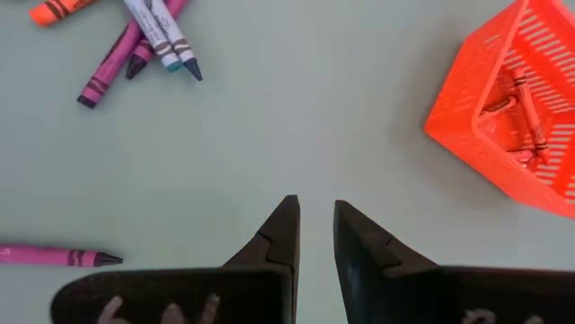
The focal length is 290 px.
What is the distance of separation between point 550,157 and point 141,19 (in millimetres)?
332

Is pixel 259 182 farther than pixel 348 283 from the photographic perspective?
Yes

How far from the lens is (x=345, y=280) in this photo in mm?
84

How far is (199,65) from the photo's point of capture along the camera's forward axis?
6.78 inches

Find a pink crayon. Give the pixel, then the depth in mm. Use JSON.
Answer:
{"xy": [58, 256], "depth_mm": 146}

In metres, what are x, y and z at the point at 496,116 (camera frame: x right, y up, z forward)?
(0.176, 0.039, 0.246)

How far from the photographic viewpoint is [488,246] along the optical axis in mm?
248

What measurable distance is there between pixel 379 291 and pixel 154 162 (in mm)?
144

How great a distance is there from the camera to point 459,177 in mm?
237

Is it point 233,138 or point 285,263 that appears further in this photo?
point 233,138

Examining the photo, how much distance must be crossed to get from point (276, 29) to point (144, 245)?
0.15 meters

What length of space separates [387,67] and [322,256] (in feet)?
0.47

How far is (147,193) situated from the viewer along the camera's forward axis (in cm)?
16.5

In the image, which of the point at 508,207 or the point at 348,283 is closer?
the point at 348,283

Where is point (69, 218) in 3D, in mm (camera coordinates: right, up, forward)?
(-116, -29, 153)

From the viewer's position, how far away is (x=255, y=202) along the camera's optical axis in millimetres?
184

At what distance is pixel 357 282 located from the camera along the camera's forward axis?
7.4 centimetres

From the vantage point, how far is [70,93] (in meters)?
0.15
